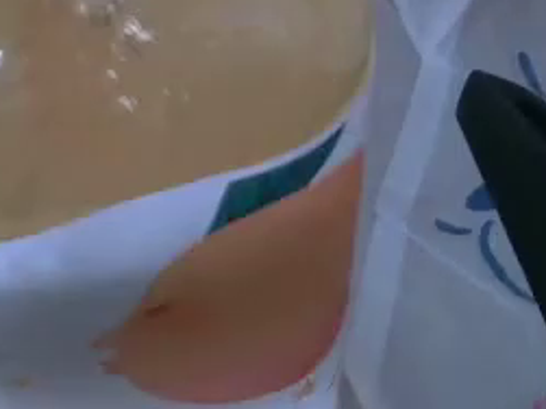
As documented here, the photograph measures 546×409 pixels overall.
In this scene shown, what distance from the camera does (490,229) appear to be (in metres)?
0.201

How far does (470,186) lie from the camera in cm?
20.4

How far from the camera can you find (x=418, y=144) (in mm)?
210

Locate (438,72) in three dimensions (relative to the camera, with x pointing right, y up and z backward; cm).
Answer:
(4.6, 3.9, -21.8)

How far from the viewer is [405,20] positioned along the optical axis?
224mm

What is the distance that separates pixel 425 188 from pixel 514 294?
34 mm

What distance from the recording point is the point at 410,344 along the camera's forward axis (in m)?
0.189

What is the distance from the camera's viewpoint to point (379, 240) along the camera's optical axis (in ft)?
0.657

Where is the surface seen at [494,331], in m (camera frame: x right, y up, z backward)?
(0.051, -0.030, -0.189)

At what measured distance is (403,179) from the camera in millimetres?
206

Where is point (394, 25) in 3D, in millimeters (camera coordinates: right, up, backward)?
(36, 55, -225)

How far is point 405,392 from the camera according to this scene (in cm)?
18.3

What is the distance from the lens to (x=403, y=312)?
0.193 meters
